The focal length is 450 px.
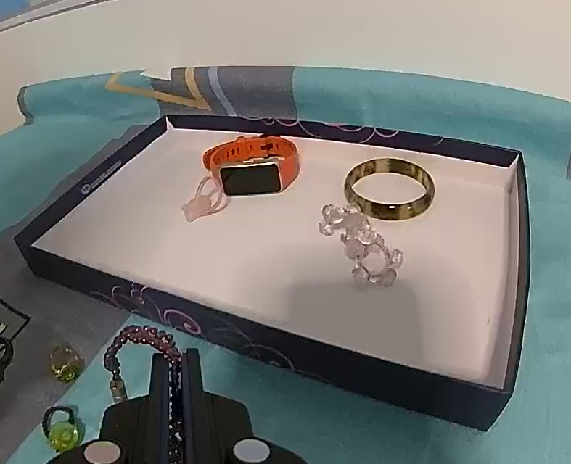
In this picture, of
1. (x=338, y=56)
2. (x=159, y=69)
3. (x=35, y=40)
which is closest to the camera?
(x=338, y=56)

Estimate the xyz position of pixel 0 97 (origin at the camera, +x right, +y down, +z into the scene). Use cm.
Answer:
(-48.2, -24.8, 63.5)

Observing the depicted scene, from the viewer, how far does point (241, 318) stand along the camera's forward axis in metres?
0.189

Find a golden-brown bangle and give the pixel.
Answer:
(389,191)

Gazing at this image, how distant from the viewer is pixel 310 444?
0.170 meters

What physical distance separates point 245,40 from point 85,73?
25.1 cm

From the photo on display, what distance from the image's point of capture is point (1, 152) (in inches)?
18.51

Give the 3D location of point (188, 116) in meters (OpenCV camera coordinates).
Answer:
(-0.082, -0.102, 0.375)

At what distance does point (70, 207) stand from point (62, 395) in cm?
15.2

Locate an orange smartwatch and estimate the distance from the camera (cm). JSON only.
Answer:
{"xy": [252, 172], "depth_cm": 30.3}

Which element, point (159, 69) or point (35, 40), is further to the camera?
point (35, 40)

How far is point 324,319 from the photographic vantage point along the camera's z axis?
223mm

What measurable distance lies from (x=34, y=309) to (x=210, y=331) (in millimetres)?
127

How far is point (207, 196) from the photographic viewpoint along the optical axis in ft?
1.012

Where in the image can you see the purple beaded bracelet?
(133, 343)

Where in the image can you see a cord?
(204, 198)

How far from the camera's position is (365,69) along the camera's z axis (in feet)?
1.242

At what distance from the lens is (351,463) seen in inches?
6.39

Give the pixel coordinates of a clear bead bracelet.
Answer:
(364, 245)

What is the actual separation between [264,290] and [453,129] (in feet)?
0.736

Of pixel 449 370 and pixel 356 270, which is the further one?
pixel 356 270

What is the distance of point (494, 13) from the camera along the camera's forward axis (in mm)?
300
